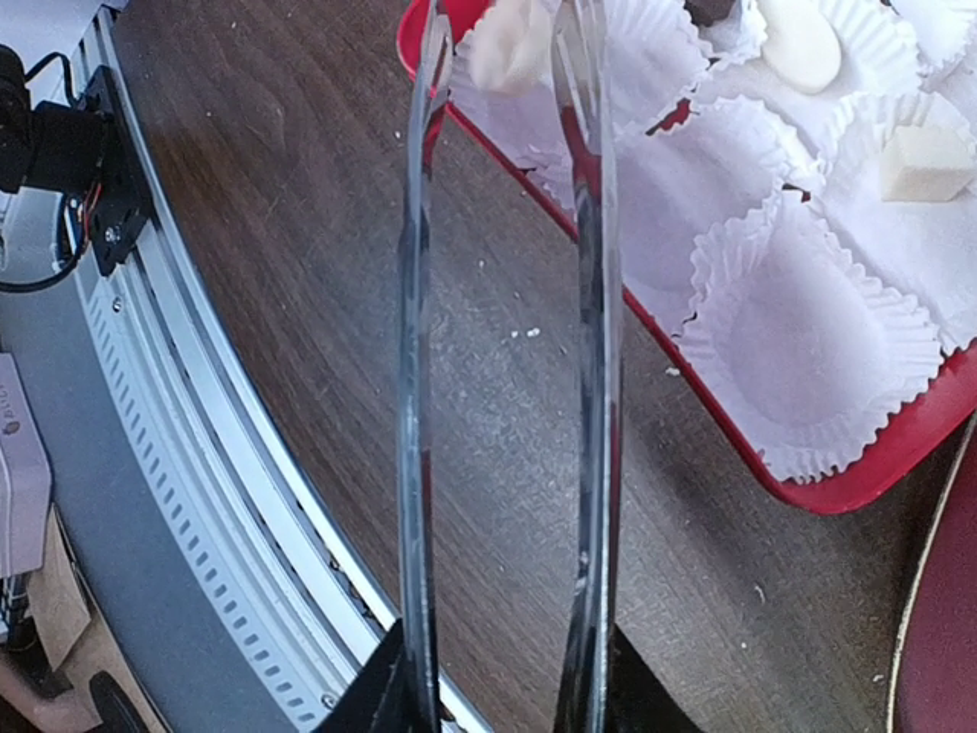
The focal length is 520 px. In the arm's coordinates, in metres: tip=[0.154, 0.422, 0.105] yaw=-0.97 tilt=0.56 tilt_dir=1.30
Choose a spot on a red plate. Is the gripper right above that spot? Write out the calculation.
Red plate: pixel (931, 419)
Where the gripper would land: (600, 516)
Error right in the picture ≈ 0.096 m
Error up in the picture ≈ 0.038 m
Picture right, in the arm's axes = (cos(yaw), sin(yaw)) = (cos(-0.97), sin(-0.97)) = (0.565, -0.825)
Picture up, in the arm's axes = (-sin(yaw), cos(yaw)) = (0.825, 0.565)
Move = error right × picture right + error up × picture up = 0.096 × (0.565, -0.825) + 0.038 × (0.825, 0.565) = (0.086, -0.058) m
New position = tip + move = (0.154, 0.422) + (0.086, -0.058) = (0.240, 0.364) m
Length of the move = √(0.086² + (-0.058)²) = 0.104 m
Lined up (within 0.02 m)? 0.104 ≥ 0.02, so no
